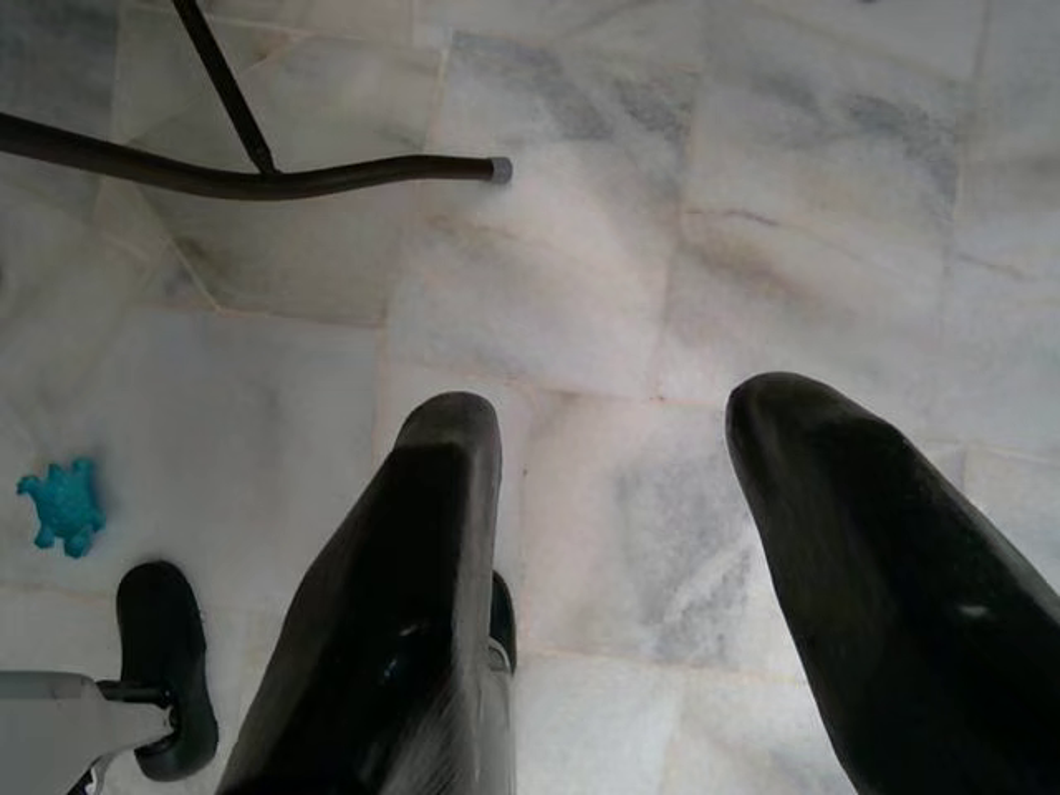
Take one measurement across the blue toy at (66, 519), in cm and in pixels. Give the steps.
True span: about 9.4 cm
Edge pixels: (53, 462), (76, 559)
Span in pixels = sqrt((76 - 53)^2 + (559 - 462)^2) = 100 px
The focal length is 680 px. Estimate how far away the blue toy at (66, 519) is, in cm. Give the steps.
Distance from the camera = focal length * true span / span in pixels = 680 * 9.4 / 100 = 63.9 cm
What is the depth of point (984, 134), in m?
0.719
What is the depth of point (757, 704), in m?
0.645
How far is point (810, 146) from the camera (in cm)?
71.0
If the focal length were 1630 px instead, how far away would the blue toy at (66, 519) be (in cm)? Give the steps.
Distance from the camera = focal length * true span / span in pixels = 1630 * 9.4 / 100 = 153.2 cm
